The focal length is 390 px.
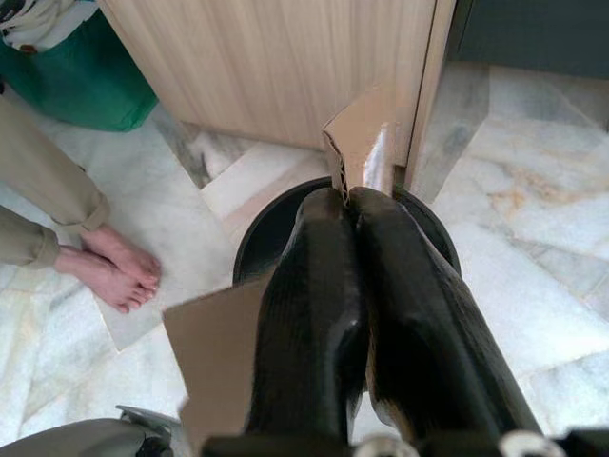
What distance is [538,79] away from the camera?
915mm

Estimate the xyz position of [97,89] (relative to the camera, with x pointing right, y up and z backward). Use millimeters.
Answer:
(-498, 324, -933)

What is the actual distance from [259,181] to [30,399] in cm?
64.9

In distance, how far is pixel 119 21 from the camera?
0.684 metres

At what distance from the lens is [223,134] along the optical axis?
0.992 meters

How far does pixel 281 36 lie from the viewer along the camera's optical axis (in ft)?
1.939

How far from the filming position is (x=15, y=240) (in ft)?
2.335

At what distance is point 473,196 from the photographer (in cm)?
81.8

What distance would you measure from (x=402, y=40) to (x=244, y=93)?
0.338 meters

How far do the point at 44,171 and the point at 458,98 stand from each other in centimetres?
87.9

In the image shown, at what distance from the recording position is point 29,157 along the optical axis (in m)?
0.612

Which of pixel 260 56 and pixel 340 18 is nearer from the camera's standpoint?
pixel 340 18

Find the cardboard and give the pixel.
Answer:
(356, 144)

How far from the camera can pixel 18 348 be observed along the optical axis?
2.720 feet

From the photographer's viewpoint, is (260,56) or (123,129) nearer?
(260,56)

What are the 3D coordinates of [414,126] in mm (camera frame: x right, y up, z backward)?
(190, 166, -661)

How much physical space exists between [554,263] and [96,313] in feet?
3.087

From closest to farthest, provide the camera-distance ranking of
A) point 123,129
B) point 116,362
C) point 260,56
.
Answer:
point 260,56 → point 116,362 → point 123,129
